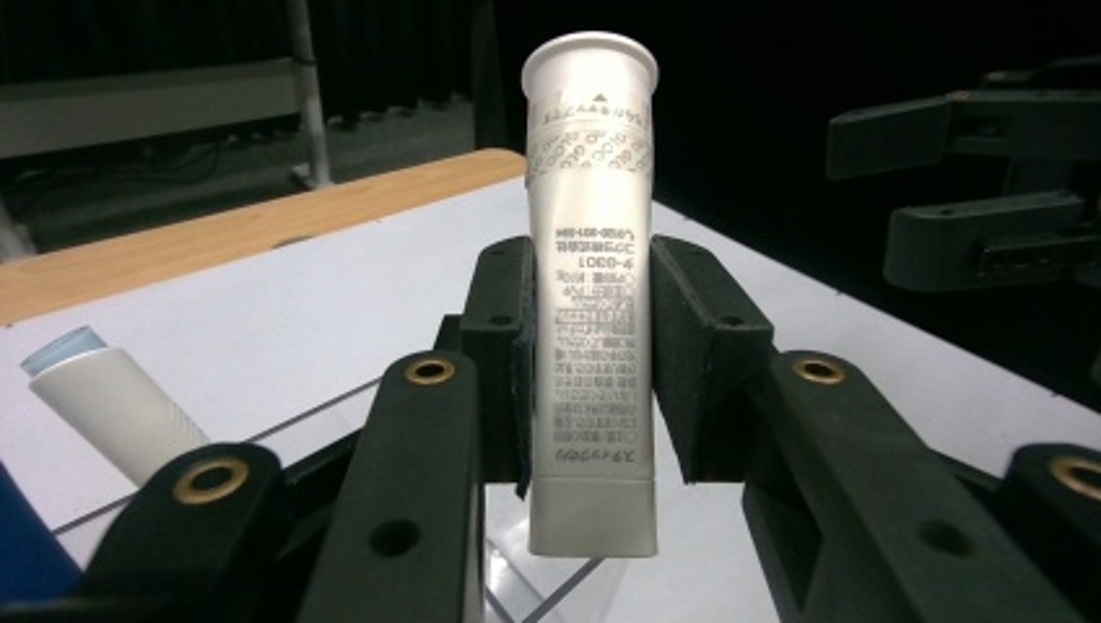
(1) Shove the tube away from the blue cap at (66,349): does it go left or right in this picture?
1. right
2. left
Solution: 1. right
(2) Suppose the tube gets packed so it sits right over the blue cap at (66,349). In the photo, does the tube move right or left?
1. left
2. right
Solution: 1. left
